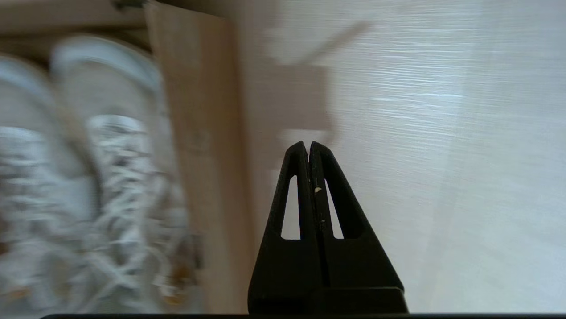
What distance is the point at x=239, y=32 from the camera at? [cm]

The depth of the point at x=239, y=32 is 25.1 centimeters.

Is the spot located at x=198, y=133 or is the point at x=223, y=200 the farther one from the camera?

Between the point at x=223, y=200 and the spot located at x=198, y=133, the one that lies farther from the camera is the point at x=223, y=200.

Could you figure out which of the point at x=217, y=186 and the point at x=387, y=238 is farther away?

Of the pair the point at x=217, y=186 and the point at x=387, y=238, the one farther out is the point at x=387, y=238.

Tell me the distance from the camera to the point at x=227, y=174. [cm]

The point at x=227, y=174 has a depth from the camera of 24.3 centimeters.

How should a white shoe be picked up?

Gently pinch its upper edge, avoiding the laces

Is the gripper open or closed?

Closed, or very nearly

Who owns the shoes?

I can't tell from the photo who owns them.

